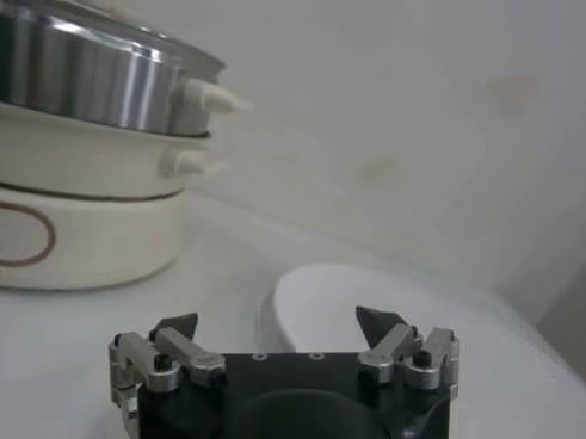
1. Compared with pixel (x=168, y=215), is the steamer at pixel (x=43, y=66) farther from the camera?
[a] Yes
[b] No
[b]
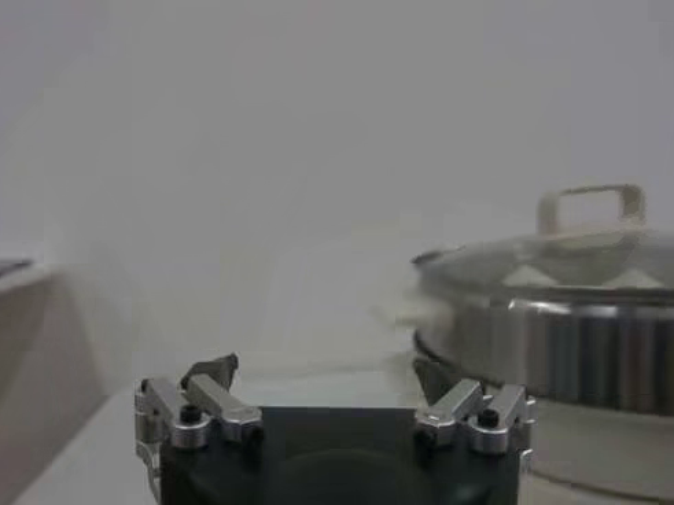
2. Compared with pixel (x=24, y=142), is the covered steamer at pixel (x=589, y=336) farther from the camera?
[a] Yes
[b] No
[b]
